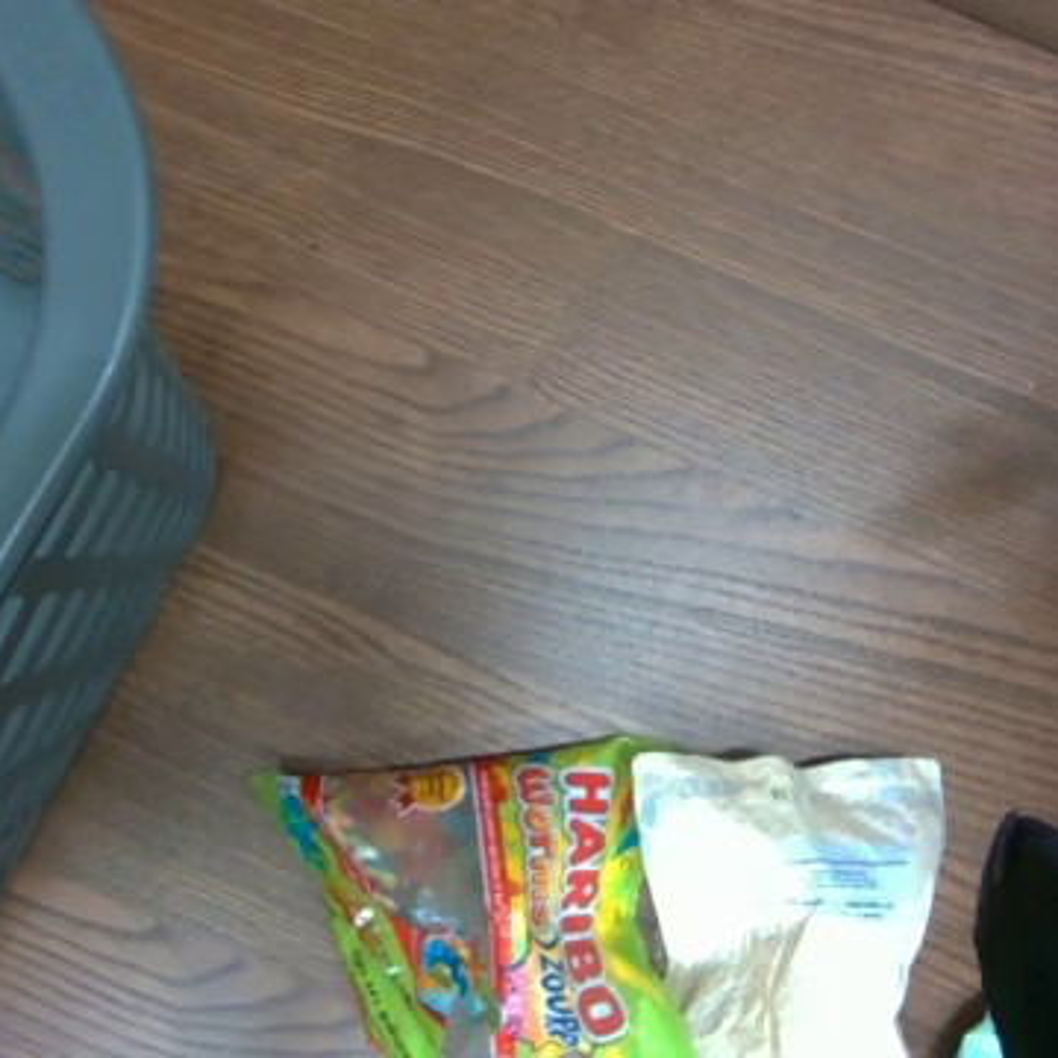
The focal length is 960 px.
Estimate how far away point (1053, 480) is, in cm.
44.3
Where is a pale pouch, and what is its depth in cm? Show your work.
Position in the image: (789, 850)
Opposite edges: (656, 905), (930, 905)
Span in pixels = 930 - 656 = 274 px
Actual span ≈ 11.1 cm
Depth = focal length · actual span / span in pixels = 960 · 11.1 / 274 = 38.9 cm
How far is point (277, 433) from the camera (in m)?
0.438
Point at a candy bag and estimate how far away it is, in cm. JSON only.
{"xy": [474, 853], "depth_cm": 39.1}
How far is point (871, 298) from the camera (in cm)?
44.7
